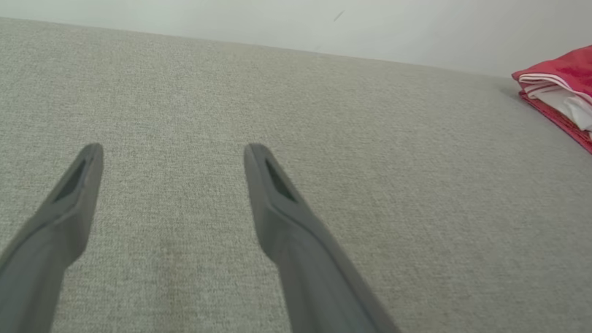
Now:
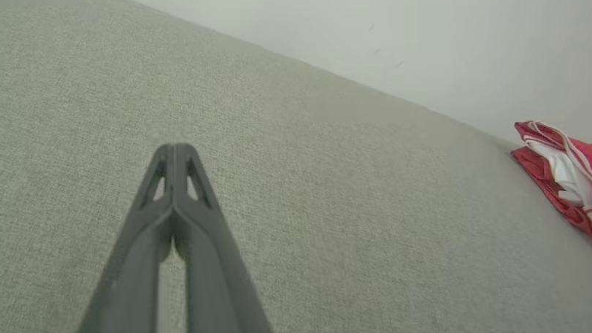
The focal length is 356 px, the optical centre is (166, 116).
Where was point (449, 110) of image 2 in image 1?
[432, 57]
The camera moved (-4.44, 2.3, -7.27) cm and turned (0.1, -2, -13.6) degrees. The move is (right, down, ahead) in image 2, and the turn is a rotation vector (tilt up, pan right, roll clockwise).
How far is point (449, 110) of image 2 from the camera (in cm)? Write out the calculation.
Same point in image 1: (432, 57)
Lens distortion: too large to triangulate
Depth by eye: about 64.6 cm
